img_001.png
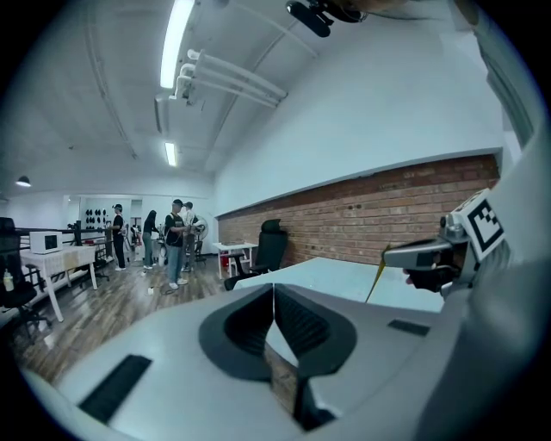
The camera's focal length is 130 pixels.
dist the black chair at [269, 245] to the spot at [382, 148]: 1.40 meters
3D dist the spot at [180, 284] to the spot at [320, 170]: 2.77 meters
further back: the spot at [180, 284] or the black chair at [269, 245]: the spot at [180, 284]
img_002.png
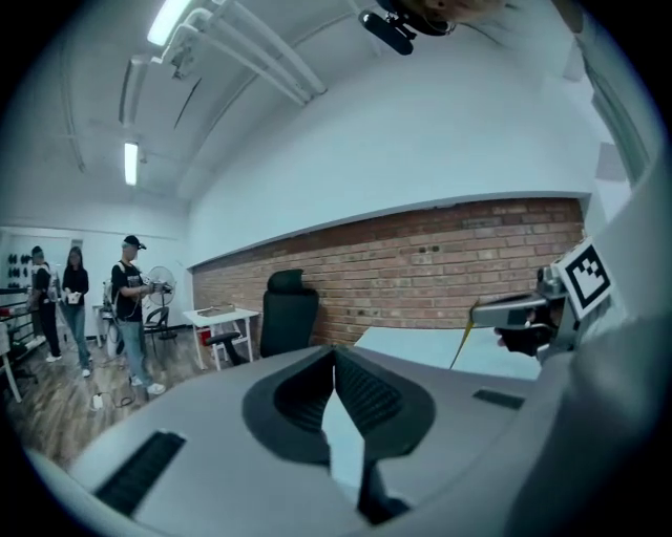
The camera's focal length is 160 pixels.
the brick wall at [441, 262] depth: 0.75 meters
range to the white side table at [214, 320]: 1.16 meters
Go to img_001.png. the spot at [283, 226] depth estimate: 1.61 meters
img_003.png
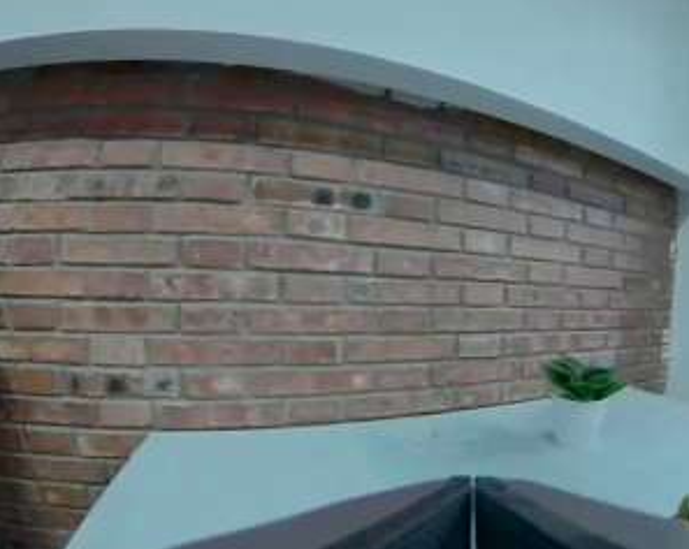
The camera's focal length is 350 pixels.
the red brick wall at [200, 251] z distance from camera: 0.66 meters
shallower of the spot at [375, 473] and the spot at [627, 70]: the spot at [375, 473]
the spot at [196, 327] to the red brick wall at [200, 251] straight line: 0.13 meters
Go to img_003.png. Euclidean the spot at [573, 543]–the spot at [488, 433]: 0.63 meters
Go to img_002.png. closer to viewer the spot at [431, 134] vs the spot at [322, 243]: the spot at [431, 134]
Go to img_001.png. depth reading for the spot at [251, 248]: 2.05 meters
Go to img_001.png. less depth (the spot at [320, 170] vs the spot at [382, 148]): the spot at [382, 148]
